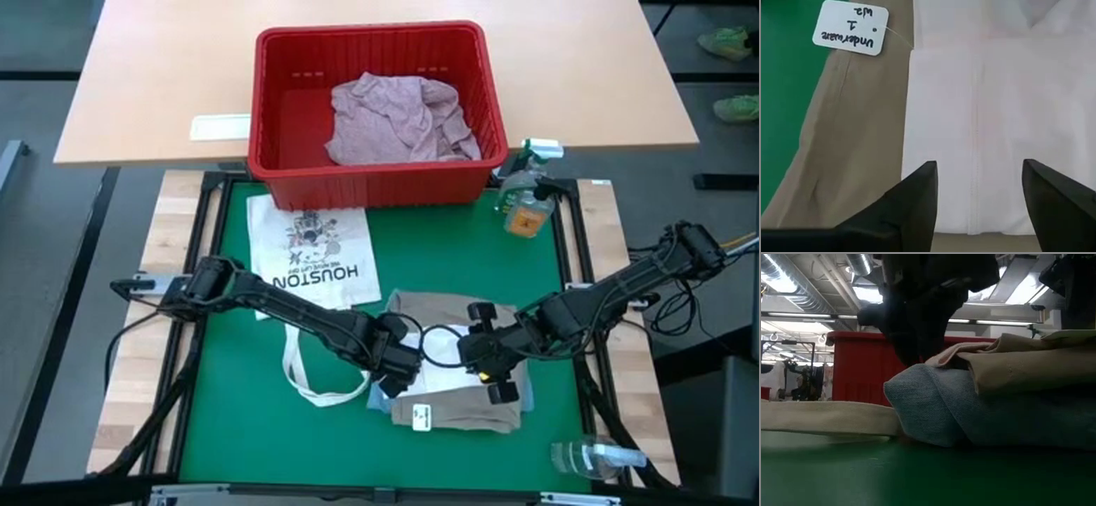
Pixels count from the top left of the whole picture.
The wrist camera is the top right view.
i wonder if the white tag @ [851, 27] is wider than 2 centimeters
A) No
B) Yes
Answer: B) Yes
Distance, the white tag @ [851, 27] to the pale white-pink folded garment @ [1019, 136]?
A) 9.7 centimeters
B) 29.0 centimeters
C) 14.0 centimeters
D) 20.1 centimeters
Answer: C) 14.0 centimeters
